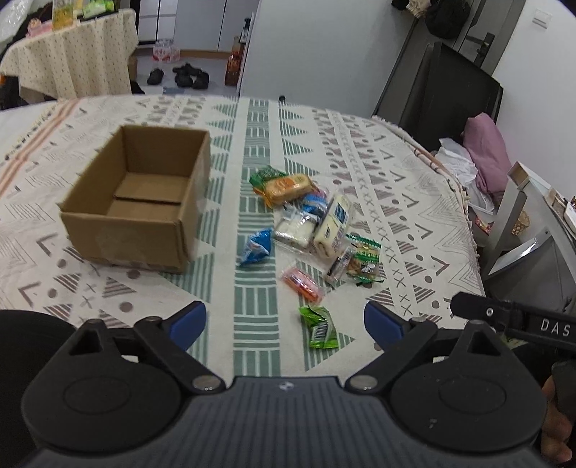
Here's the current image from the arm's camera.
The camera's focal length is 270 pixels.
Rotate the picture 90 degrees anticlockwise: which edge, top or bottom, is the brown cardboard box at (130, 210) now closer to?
bottom
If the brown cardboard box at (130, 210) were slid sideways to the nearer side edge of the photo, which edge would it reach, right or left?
left
